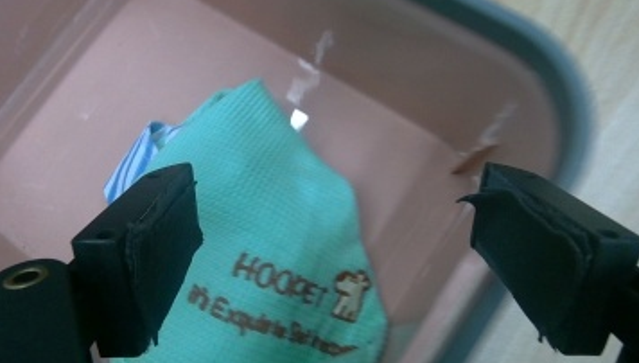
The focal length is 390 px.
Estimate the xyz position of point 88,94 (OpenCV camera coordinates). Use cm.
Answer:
(-13.8, -5.2, 22.9)

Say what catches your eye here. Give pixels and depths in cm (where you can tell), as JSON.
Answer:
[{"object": "green cloth bag", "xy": [288, 274], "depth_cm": 15.2}, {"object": "bin", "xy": [429, 92]}]

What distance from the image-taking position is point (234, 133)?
0.531 ft

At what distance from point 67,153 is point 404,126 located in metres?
0.193

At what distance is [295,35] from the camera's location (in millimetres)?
211

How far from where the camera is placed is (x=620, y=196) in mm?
192

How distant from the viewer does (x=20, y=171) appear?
8.74 inches

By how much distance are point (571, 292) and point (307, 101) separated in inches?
6.56

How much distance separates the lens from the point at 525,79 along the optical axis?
0.128m

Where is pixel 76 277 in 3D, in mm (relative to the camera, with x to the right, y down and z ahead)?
(-44, 17, 68)

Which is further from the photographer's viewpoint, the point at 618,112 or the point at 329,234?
the point at 618,112

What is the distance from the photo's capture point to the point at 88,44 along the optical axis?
0.775 ft

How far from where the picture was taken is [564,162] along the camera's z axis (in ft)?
0.375

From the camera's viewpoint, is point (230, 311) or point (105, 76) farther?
point (105, 76)

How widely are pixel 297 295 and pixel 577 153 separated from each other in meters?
0.106

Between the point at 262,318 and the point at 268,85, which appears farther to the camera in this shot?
the point at 268,85

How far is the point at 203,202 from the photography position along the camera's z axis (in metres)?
0.151

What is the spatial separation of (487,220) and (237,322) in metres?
0.096
